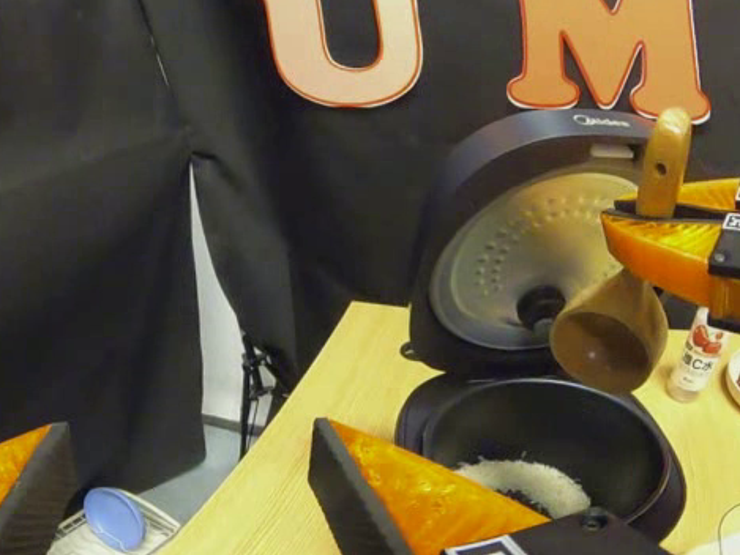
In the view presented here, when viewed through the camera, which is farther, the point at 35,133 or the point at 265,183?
the point at 265,183

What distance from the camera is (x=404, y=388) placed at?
695 millimetres

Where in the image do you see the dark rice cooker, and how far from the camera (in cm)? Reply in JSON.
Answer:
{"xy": [508, 201], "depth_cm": 31.5}

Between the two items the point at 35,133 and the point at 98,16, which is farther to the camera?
the point at 98,16

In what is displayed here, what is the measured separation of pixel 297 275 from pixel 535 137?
3.101 feet

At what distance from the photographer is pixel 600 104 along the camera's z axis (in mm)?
698

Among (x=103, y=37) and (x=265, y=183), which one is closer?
(x=103, y=37)

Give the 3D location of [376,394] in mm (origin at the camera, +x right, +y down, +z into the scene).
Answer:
(16, 180, 681)

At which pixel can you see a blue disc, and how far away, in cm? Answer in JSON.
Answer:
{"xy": [115, 517], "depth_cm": 103.9}

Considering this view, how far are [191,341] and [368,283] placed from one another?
48.1cm

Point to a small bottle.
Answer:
[696, 360]

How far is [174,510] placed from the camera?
121.3cm

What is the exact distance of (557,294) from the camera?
389 millimetres

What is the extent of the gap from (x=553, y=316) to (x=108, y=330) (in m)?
0.738

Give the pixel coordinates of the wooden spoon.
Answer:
[612,330]

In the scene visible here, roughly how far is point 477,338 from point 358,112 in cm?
59.4

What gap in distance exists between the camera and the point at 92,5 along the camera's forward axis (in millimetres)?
675

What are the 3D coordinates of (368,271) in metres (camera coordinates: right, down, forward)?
(-0.003, -0.012, 1.021)

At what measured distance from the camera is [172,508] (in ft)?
3.988

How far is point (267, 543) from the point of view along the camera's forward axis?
415mm

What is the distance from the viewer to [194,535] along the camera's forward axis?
0.414 metres
